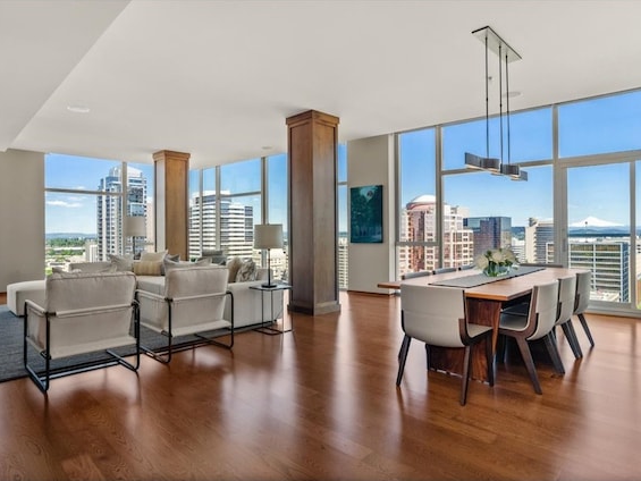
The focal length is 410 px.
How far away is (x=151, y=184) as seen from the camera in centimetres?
1041

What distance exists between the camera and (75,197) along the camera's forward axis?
929 cm

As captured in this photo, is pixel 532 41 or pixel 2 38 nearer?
pixel 2 38

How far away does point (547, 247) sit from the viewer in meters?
6.21

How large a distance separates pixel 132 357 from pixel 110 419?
4.60ft

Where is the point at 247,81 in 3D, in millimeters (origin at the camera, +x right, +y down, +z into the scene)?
(-842, -1842, 4763)

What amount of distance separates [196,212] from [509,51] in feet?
29.6

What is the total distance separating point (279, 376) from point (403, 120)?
4.73 m

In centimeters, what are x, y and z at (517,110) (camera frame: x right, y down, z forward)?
(291, -192, 623)

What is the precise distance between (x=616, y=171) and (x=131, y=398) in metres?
6.36

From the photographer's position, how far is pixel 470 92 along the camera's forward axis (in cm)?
530

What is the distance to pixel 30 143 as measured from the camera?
7.74 metres

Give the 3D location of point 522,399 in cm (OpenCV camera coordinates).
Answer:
(137, 108, 286)

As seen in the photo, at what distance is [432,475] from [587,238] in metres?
5.21

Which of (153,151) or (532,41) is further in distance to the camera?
(153,151)

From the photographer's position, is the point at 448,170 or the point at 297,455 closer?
the point at 297,455

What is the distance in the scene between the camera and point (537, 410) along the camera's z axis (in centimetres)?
269

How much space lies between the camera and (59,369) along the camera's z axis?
3343mm

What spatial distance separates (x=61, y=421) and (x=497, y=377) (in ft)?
10.1

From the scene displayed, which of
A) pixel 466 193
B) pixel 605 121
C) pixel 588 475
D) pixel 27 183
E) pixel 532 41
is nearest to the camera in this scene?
pixel 588 475

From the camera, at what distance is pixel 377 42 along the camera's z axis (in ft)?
12.7

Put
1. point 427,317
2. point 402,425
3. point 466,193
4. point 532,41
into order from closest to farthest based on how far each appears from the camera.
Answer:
point 402,425
point 427,317
point 532,41
point 466,193

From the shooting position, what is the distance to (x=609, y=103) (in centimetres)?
575
